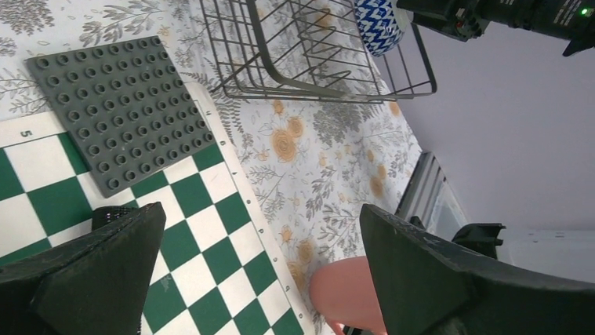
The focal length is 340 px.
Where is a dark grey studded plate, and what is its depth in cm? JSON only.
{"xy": [114, 89], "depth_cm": 30.6}
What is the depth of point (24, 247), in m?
0.241
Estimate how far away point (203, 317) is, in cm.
31.8
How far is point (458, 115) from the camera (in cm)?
70.6
